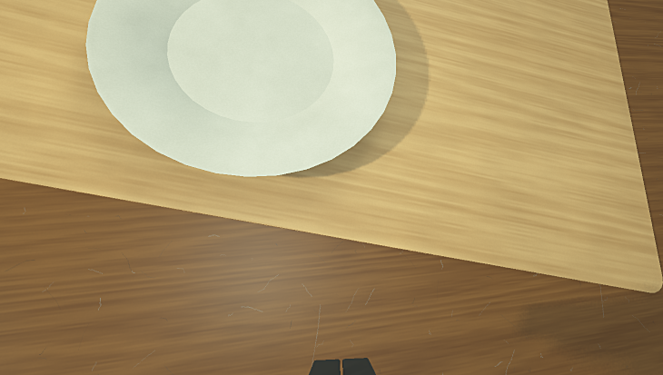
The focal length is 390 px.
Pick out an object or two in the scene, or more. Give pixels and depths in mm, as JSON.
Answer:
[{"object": "plate", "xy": [242, 62], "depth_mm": 244}]

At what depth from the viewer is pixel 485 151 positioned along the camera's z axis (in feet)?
0.846

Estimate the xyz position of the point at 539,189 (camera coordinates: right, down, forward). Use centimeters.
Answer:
(13.9, 0.1, 25.5)

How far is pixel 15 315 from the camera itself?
0.182 metres

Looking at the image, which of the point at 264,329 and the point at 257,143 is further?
the point at 257,143

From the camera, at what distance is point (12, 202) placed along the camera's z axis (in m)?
0.198

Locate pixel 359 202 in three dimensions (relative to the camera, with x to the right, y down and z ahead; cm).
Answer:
(1.7, 0.9, 22.9)

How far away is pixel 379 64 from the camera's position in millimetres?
251

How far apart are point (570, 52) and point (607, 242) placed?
15.8 cm

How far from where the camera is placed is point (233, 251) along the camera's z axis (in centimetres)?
20.8

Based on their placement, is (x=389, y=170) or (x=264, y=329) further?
(x=389, y=170)

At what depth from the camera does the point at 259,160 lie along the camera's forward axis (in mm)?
212

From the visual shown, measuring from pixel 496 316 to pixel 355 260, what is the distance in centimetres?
8.7

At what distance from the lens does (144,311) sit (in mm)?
191

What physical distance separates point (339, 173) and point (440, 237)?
72 millimetres

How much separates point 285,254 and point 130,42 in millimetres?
153

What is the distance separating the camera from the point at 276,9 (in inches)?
10.40
